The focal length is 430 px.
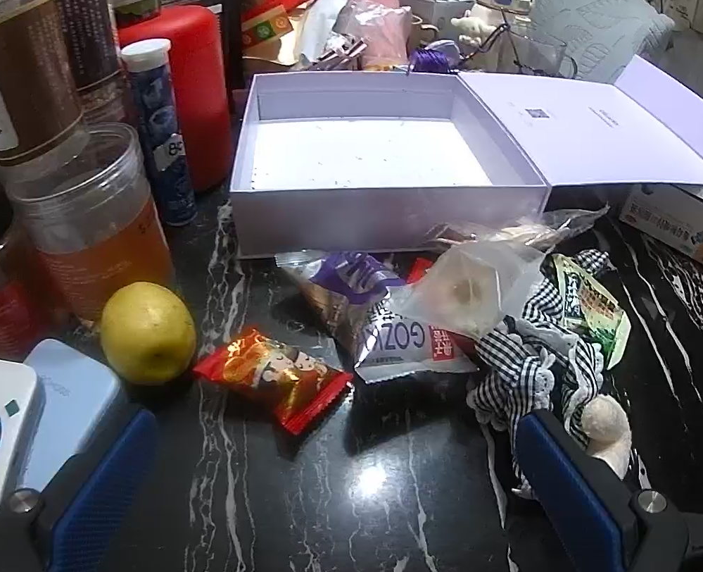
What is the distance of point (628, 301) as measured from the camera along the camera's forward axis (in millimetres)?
292

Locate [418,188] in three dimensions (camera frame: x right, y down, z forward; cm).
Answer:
(4.4, -6.3, 27.3)

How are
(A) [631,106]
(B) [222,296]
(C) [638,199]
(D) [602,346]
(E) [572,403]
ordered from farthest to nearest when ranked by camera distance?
(A) [631,106] → (C) [638,199] → (B) [222,296] → (D) [602,346] → (E) [572,403]

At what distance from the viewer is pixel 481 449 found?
0.21 meters

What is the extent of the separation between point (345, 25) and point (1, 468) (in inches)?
20.00

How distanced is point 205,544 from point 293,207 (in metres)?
0.20

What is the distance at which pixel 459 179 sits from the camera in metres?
0.38

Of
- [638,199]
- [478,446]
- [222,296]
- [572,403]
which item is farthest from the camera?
[638,199]

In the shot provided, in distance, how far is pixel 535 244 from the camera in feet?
0.84

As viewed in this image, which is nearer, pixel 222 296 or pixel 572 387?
pixel 572 387

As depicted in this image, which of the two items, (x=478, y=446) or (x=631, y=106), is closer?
(x=478, y=446)

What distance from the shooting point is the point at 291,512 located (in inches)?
7.41

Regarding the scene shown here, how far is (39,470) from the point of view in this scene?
15.6 centimetres

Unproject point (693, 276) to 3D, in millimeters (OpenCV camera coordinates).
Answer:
(326, -8, 316)

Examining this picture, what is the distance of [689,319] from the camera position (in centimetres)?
28.1

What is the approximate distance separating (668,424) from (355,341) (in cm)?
21.8

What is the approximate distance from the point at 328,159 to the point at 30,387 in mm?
311

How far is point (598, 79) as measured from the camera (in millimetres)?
616

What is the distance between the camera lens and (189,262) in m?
0.30

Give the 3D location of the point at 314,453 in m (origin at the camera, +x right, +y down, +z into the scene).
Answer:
(-0.018, 0.086, 0.211)

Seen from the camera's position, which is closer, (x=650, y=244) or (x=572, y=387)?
(x=572, y=387)

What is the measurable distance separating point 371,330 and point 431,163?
243 mm

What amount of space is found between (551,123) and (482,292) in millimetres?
235
